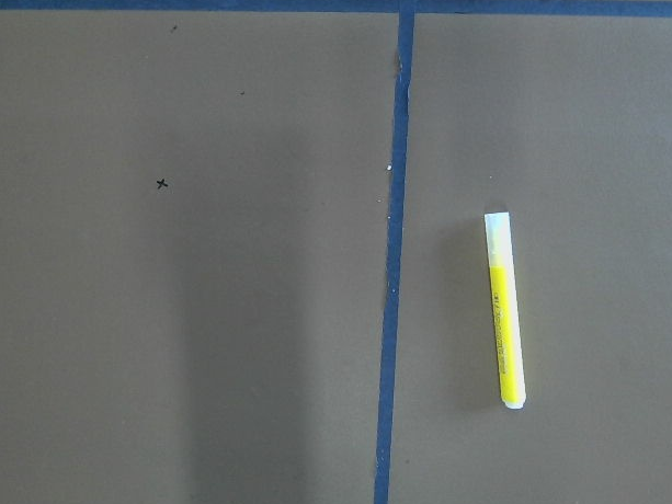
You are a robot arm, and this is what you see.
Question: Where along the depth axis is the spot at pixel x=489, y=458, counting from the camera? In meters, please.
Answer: Roughly 0.356 metres

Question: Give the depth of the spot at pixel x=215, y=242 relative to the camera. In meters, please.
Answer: Roughly 0.358 metres

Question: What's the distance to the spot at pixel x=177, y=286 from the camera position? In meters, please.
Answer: Roughly 0.362 metres

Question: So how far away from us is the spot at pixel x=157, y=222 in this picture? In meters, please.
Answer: Roughly 0.359 metres

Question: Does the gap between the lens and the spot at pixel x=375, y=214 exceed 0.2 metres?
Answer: Yes

